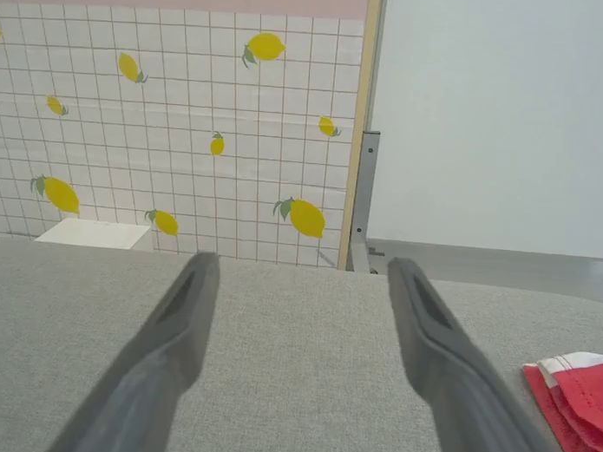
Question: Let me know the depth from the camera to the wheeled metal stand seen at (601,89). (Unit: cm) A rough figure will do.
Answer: about 99 centimeters

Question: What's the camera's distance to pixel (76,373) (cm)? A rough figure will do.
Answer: about 30 centimeters

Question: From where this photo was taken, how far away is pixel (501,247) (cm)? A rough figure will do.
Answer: about 118 centimeters

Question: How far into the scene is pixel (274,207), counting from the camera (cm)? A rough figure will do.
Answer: about 98 centimeters

